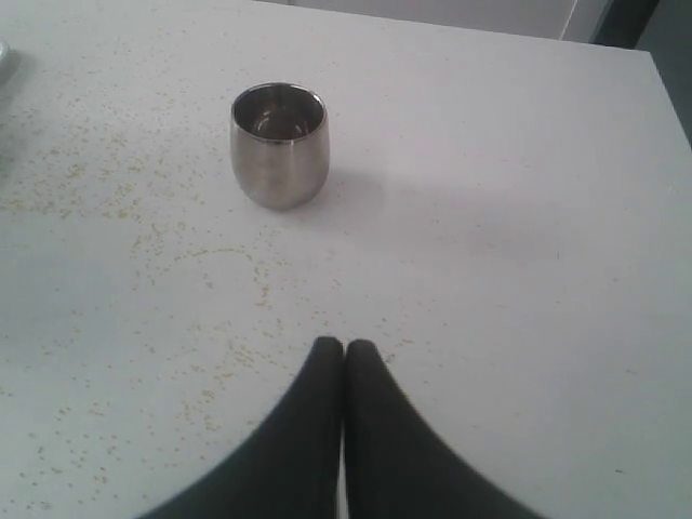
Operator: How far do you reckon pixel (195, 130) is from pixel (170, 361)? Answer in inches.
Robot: Just about 8.7in.
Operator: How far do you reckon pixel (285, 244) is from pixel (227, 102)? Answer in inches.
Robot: Just about 7.0in.
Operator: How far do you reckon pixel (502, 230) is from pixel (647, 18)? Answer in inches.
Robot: Just about 25.8in.
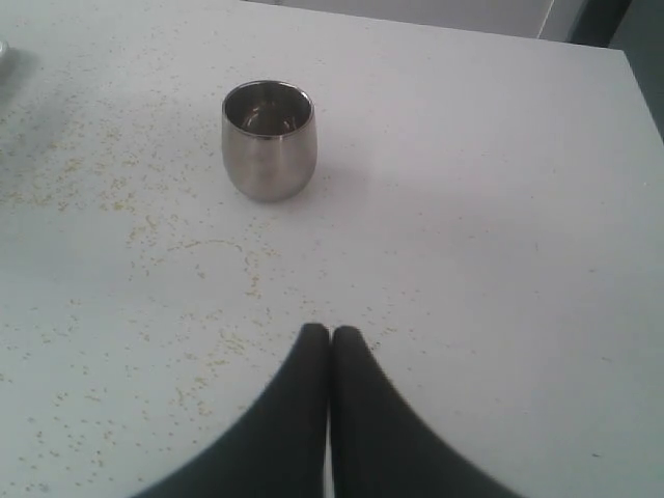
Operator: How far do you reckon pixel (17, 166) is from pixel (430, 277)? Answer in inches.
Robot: Just about 13.6in.
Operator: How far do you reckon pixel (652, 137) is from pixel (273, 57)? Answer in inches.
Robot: Just about 15.1in.
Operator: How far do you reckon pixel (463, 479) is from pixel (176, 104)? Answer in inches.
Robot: Just about 18.8in.
